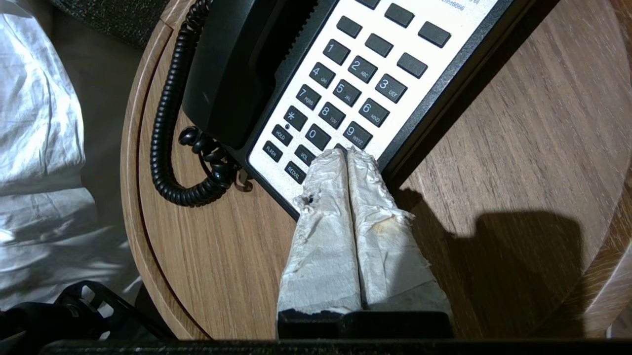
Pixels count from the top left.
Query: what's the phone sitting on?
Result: The phone is on a wooden table with a curved edge.
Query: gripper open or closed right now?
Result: The gripper is closed, with its two fingers together.
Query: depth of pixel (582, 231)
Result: It's roughly 15.7 cm from the lens.
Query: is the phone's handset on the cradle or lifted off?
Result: on the cradle
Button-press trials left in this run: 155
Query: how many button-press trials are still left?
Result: There are 155 button-press trials left.
